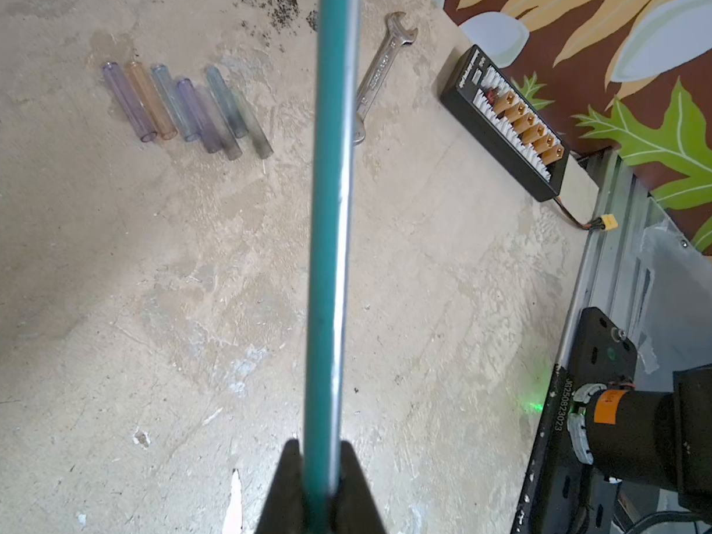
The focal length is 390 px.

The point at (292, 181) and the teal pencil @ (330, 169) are 21cm apart.
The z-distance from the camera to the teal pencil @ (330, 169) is 7cm.
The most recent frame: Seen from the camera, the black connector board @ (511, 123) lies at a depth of 38cm.
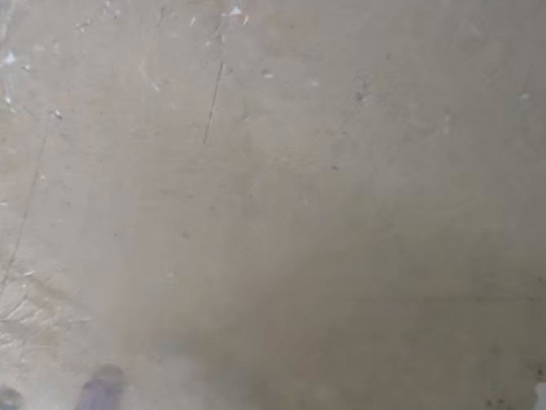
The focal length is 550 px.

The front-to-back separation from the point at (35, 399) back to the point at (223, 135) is 3cm.
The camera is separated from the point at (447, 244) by 18cm.
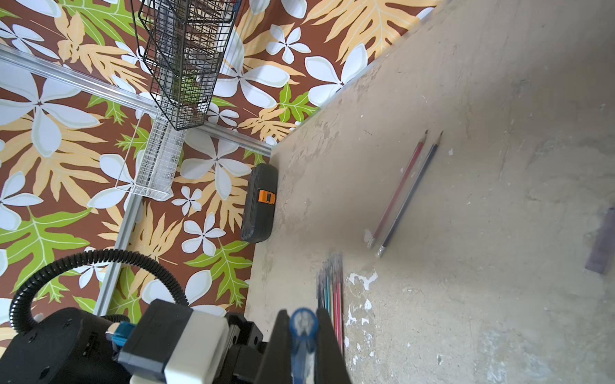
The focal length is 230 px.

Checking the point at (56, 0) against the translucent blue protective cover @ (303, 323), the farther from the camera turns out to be the point at (56, 0).
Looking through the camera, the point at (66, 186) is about 65cm away.
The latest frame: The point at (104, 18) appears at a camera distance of 49cm.
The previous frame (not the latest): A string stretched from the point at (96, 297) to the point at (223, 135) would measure 6cm.
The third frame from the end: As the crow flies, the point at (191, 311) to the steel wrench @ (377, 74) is 23cm.
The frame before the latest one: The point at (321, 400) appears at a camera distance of 17cm.
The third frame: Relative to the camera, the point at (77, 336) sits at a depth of 15cm.
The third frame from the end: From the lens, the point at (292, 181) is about 27cm away.
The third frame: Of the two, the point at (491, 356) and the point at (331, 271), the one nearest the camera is the point at (491, 356).
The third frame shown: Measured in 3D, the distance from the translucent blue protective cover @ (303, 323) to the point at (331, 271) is 37cm.
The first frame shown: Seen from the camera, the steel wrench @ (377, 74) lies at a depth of 32cm.
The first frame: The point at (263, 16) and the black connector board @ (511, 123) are 24cm apart.
